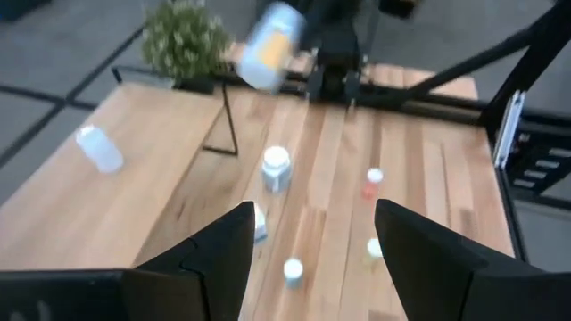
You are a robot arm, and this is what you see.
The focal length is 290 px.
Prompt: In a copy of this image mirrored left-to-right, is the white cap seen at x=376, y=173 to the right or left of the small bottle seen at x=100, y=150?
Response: left

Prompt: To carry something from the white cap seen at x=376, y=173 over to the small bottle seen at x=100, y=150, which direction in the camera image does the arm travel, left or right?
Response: left

